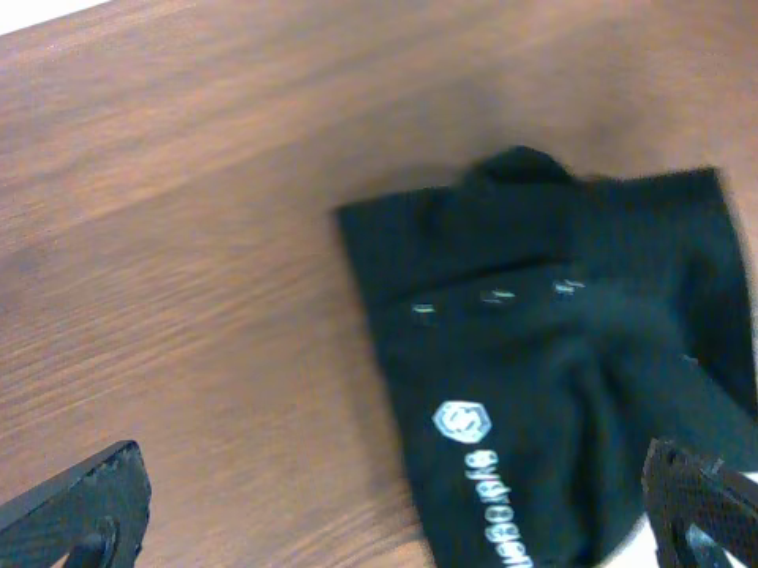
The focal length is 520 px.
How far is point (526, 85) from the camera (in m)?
0.374
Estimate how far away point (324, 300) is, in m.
0.328
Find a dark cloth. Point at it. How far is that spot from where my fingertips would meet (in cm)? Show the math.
Where the fingertips would meet: at (393, 466), depth ≈ 9.5 cm
Dark cloth: at (553, 289), depth ≈ 27.9 cm
Forward = object depth - fingertip depth = 27.9 - 9.5 = 18.4 cm
Right of the fingertips ≈ 8.5 cm
Down from the fingertips ≈ -3.1 cm
Distance = sqrt(forward^2 + right^2 + down^2) = sqrt(18.4^2 + 8.5^2 + (-3.1)^2) = 20.5 cm
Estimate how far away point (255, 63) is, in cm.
35.5
